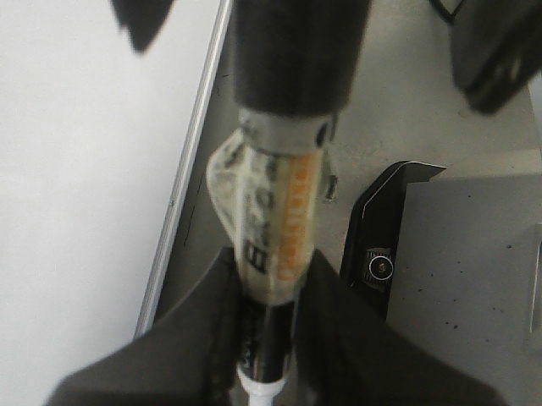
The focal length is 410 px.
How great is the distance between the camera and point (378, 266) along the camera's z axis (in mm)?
861

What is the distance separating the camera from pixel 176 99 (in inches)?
16.32

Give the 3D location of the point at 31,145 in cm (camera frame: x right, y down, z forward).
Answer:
(-17.7, -2.9, 30.8)

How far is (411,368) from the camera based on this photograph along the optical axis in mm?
67

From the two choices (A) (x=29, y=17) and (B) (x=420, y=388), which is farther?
(A) (x=29, y=17)

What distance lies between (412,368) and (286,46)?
54 mm

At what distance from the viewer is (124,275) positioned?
38.0 cm

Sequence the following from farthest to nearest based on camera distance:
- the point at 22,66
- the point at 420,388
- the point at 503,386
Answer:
1. the point at 503,386
2. the point at 22,66
3. the point at 420,388

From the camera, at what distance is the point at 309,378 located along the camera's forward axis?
0.09m

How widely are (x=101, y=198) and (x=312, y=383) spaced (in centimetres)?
31.3

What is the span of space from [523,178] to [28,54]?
57.2 centimetres

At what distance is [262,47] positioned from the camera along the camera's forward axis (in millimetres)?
65

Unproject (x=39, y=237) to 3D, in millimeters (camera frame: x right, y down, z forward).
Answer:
(-176, 40, 318)

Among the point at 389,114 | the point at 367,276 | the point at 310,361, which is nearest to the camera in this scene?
the point at 310,361

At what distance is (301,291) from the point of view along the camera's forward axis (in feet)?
0.33

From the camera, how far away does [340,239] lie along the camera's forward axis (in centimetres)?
105.4

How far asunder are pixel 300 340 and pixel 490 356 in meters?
0.54

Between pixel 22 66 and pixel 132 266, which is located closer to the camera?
pixel 22 66

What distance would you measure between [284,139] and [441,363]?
0.05m

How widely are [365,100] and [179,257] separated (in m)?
0.65

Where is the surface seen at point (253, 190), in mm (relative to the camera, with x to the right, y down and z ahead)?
(-4, 1, 83)

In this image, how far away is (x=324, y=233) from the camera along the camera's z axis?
1060 millimetres

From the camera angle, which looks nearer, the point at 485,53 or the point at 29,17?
the point at 485,53
